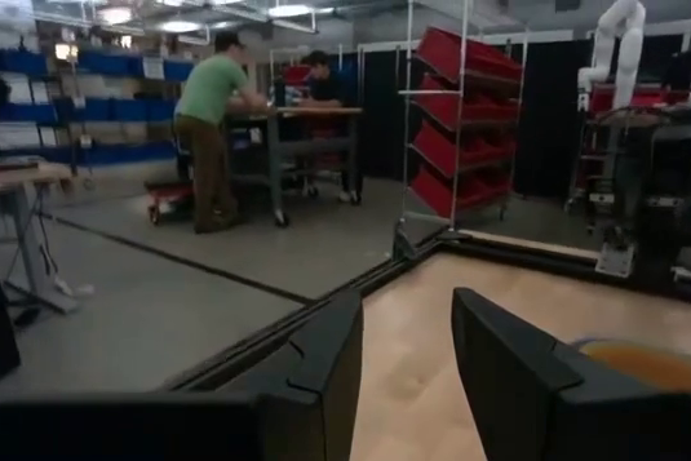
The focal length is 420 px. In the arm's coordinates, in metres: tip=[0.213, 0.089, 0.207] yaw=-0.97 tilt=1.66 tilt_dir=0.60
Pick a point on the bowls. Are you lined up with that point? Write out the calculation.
Bowls: pixel (655, 366)
Going straight down, the gripper lands: below the image
Gap right in the image ≈ 0.241 m
Gap up in the image ≈ 0.217 m
Image right, in the arm's axes = (cos(yaw), sin(yaw)) = (cos(-0.97), sin(-0.97)) = (0.565, -0.825)
Image up, in the arm's axes = (-sin(yaw), cos(yaw)) = (0.825, 0.565)
Move = gap right · image right + gap up · image up = 0.241 · (0.565, -0.825) + 0.217 · (0.825, 0.565) = (0.315, -0.076) m
New position = tip + move = (0.213, 0.089) + (0.315, -0.076) = (0.528, 0.013) m
Distance to move = √(0.315² + (-0.076)²) = 0.324 m
Lined up (within 0.02 m)? 0.324 ≥ 0.02, so no
